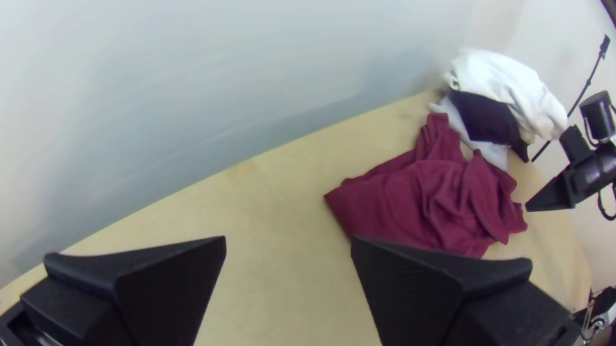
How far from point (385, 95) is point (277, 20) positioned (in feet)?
1.379

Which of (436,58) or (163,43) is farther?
(436,58)

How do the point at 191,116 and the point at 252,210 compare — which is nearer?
the point at 252,210

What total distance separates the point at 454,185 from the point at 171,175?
1.597 feet

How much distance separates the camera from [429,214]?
28.0 centimetres

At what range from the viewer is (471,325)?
0.037m

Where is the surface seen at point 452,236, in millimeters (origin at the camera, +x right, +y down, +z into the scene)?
(195, 82, 272)

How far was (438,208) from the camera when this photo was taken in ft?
0.951

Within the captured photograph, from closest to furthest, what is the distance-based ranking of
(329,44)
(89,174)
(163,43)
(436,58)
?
(163,43), (89,174), (329,44), (436,58)

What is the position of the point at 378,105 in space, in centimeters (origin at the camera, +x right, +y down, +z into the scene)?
(20.8, -19.6, 66.2)

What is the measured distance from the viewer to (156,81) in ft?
0.899

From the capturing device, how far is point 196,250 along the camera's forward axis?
0.077 metres

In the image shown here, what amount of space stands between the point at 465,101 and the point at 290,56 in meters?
0.342

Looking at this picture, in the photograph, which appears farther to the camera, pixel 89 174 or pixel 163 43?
pixel 89 174

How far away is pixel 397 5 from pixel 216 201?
53.3 centimetres

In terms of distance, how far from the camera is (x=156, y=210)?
266 mm

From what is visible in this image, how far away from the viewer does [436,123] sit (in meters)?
0.375

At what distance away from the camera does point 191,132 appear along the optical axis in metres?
0.375

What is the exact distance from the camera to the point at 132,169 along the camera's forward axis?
1.118ft

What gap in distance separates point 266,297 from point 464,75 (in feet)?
1.614

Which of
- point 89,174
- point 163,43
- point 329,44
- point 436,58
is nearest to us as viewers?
point 163,43

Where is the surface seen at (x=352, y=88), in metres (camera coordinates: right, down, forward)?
(0.108, -0.200, 0.545)

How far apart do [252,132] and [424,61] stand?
0.574 m
